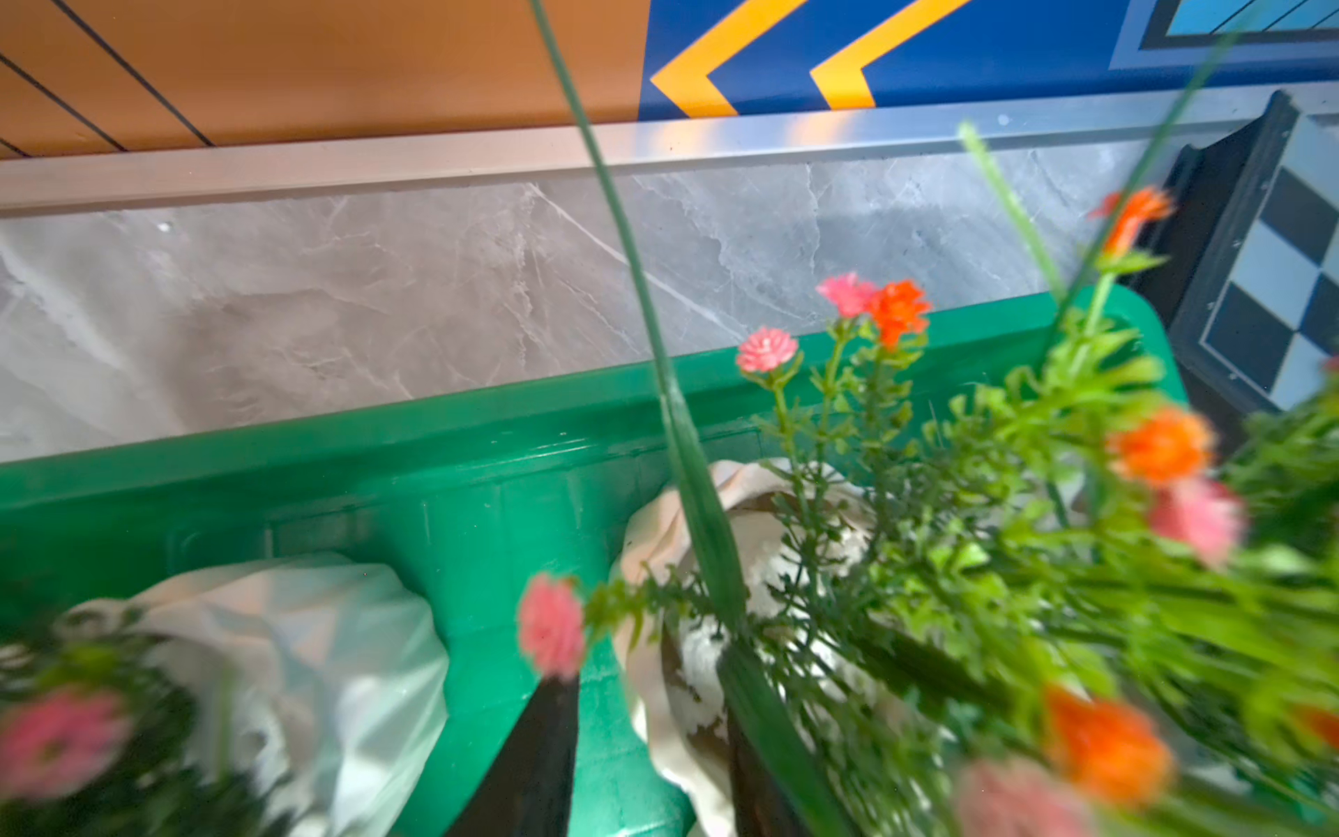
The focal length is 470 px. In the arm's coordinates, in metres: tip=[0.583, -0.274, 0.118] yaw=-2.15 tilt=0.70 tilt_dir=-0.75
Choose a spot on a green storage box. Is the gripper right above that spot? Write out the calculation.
Green storage box: pixel (485, 486)
Spot straight below the gripper: (622, 603)
Gap right in the image ≈ -0.054 m
Gap up in the image ≈ 0.042 m
Image right, in the arm's axes = (cos(yaw), sin(yaw)) = (cos(-2.15), sin(-2.15)) = (-0.547, -0.837)
Image up, in the arm's axes = (-sin(yaw), cos(yaw)) = (0.837, -0.547)
Move = gap right × image right + gap up × image up = -0.054 × (-0.547, -0.837) + 0.042 × (0.837, -0.547) = (0.065, 0.022) m
New position = tip + move = (0.583, -0.274) + (0.065, 0.022) = (0.648, -0.252) m
Distance to move = √(0.065² + 0.022²) = 0.069 m
Lined up (within 0.02 m)? 0.069 ≥ 0.02, so no
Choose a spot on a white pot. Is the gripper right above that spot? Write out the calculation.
White pot: pixel (309, 635)
Spot straight below the gripper: (622, 603)
Gap right in the image ≈ -0.080 m
Gap up in the image ≈ 0.004 m
Image right, in the arm's axes = (cos(yaw), sin(yaw)) = (cos(-2.15), sin(-2.15)) = (-0.547, -0.837)
Image up, in the arm's axes = (-sin(yaw), cos(yaw)) = (0.837, -0.547)
Move = gap right × image right + gap up × image up = -0.080 × (-0.547, -0.837) + 0.004 × (0.837, -0.547) = (0.047, 0.065) m
New position = tip + move = (0.583, -0.274) + (0.047, 0.065) = (0.630, -0.209) m
Distance to move = √(0.047² + 0.065²) = 0.080 m
Lined up (within 0.02 m)? 0.080 ≥ 0.02, so no
